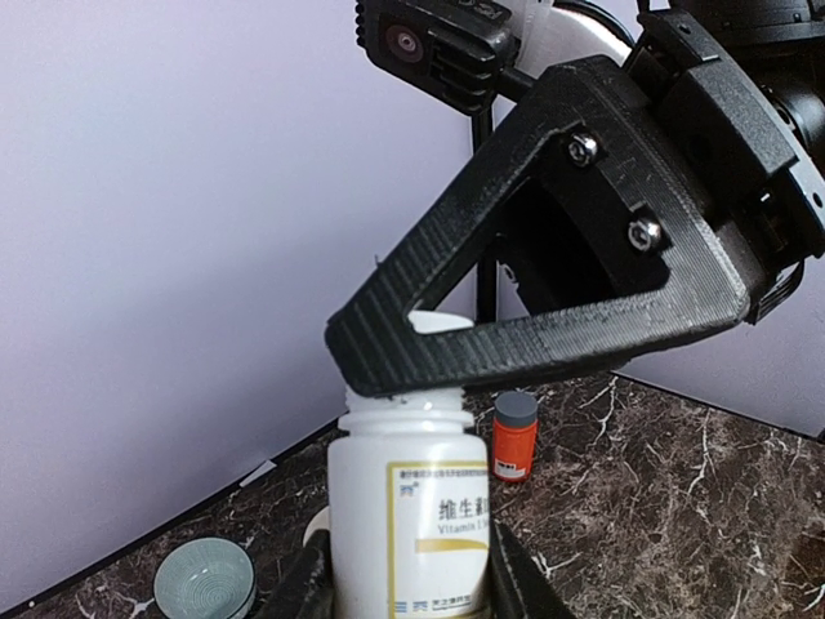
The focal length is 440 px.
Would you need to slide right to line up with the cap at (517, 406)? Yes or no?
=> yes
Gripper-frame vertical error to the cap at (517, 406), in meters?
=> down by 0.213 m
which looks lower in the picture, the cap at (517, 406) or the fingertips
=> the fingertips
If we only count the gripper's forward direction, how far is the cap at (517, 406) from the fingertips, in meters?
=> around 0.343 m
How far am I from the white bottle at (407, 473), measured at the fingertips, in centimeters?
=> around 3.0 cm
